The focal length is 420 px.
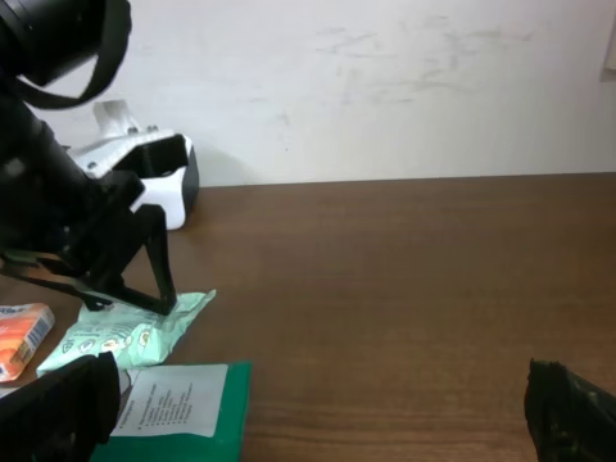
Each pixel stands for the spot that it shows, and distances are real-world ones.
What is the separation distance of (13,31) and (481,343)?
1.157 ft

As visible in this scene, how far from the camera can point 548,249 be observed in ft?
1.415

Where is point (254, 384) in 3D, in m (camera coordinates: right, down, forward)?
(-0.039, 0.113, 0.308)

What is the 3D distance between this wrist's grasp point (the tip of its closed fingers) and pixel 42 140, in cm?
20.4

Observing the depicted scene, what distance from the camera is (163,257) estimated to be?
0.273m

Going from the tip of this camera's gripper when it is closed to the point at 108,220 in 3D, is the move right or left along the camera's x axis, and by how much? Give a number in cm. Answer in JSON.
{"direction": "left", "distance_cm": 11.3}

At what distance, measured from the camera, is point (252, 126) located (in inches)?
23.60

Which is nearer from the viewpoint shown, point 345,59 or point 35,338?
point 35,338

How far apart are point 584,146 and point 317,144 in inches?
14.68

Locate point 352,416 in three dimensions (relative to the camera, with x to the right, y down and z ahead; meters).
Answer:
(0.030, 0.125, 0.279)

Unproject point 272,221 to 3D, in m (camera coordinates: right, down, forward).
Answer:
(-0.045, -0.012, 0.532)

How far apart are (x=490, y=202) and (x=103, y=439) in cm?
52.9

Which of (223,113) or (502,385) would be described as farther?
(223,113)

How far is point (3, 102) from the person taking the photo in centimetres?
20.2

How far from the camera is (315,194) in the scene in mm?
593

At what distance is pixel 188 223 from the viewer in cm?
54.2

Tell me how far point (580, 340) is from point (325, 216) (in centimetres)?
30.6

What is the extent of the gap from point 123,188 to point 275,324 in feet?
0.589

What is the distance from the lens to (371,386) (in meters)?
0.299

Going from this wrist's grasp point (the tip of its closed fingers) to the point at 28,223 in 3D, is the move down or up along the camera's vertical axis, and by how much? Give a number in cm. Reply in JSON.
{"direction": "up", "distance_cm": 3.8}

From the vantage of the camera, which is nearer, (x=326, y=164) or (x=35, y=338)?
(x=35, y=338)

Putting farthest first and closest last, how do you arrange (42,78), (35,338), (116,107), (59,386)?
(116,107), (35,338), (42,78), (59,386)

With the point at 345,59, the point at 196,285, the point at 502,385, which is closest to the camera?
the point at 502,385

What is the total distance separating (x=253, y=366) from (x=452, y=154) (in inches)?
16.77

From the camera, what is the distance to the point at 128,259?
0.779 feet

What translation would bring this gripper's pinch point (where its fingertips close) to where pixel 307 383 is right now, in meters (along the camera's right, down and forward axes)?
(-0.001, 0.077, 0.211)

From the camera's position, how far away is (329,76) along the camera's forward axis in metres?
0.554
